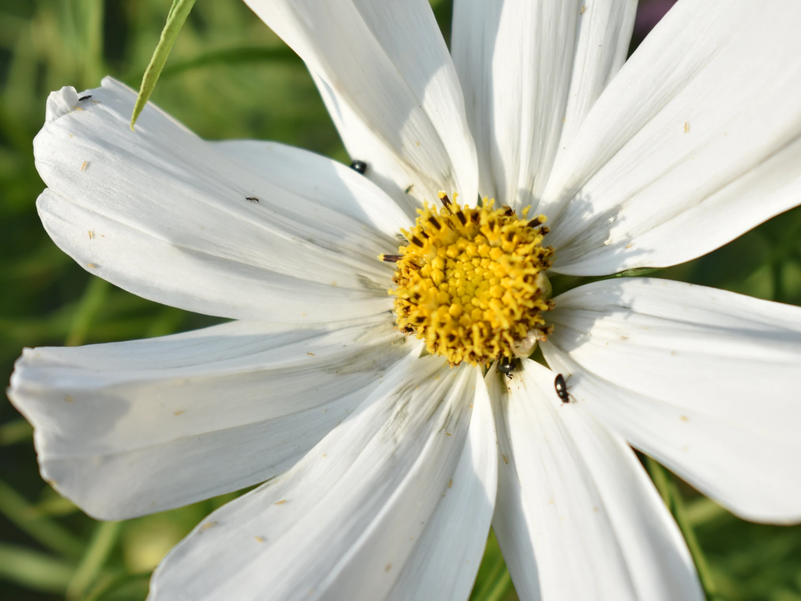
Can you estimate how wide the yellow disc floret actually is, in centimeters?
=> 1.3 centimeters, roughly.
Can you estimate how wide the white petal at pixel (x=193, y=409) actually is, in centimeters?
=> 1.3 centimeters, roughly.
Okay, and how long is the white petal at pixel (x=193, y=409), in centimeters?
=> I'd guess 3.0 centimeters.
